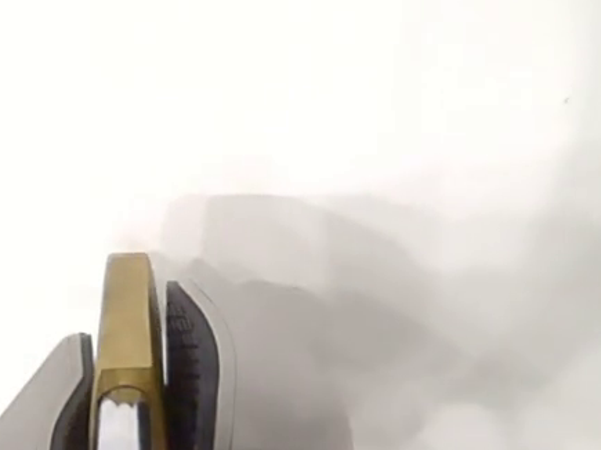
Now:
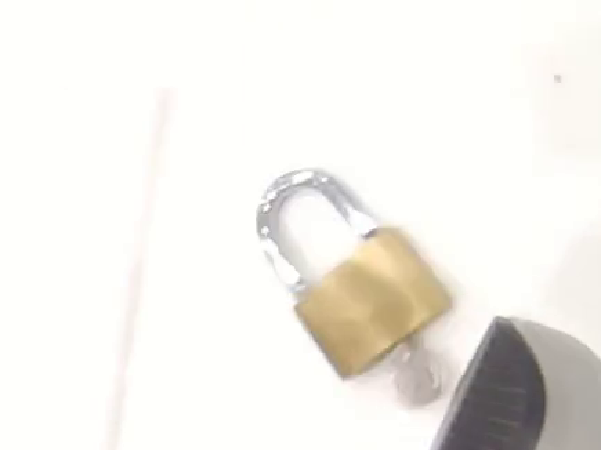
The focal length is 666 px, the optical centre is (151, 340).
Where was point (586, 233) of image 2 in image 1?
[520, 39]
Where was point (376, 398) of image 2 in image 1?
hidden
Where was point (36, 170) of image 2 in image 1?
out of view
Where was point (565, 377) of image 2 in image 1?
moved
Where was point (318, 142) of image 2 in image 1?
out of view
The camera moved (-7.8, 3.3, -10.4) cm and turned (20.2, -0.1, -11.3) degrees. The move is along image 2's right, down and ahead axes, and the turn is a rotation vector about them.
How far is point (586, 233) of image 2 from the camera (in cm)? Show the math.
Match in image 1: (520, 39)
Lens distortion: too large to triangulate
Estimated depth ≈ 18.9 cm
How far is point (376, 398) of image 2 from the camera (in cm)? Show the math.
Match in image 1: hidden, so can't triangulate
Estimated depth ≈ 23.5 cm
